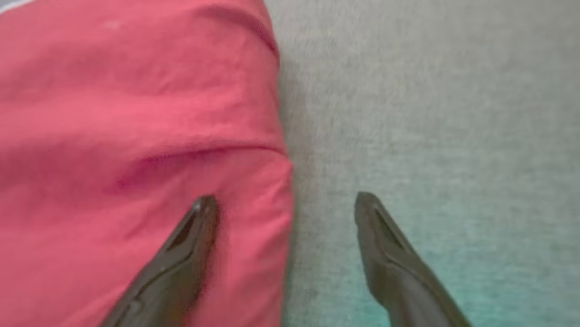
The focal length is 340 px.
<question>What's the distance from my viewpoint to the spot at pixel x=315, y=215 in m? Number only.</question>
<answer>0.125</answer>
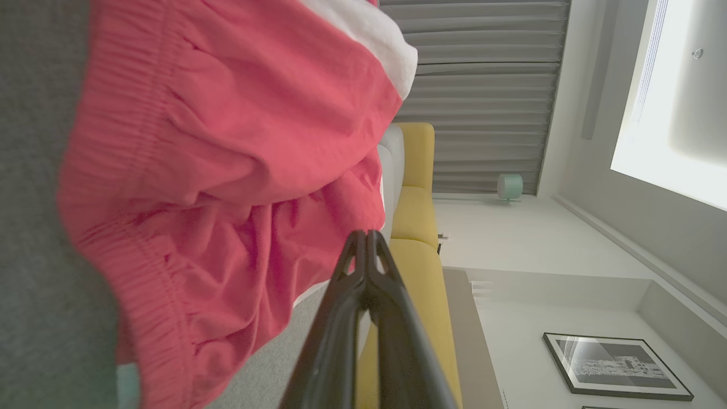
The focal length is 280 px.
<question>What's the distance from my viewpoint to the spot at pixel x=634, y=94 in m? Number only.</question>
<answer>1.759</answer>
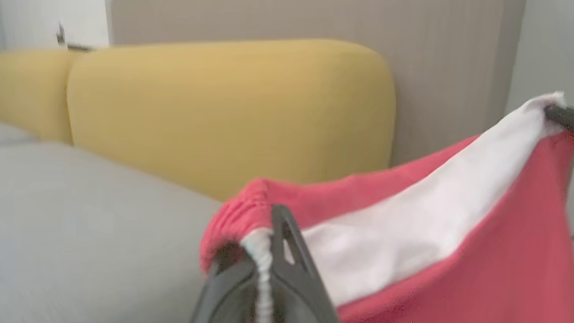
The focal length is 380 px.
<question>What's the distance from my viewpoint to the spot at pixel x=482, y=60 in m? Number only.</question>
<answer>0.806</answer>
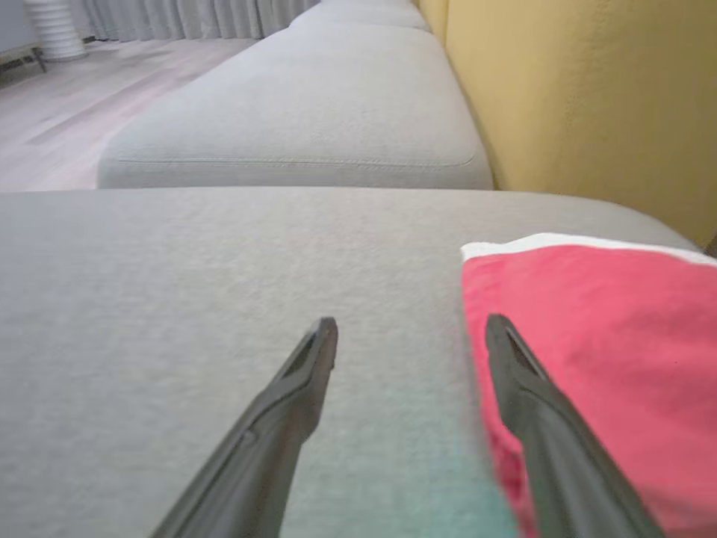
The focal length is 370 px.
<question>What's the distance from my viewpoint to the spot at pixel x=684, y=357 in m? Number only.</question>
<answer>0.126</answer>
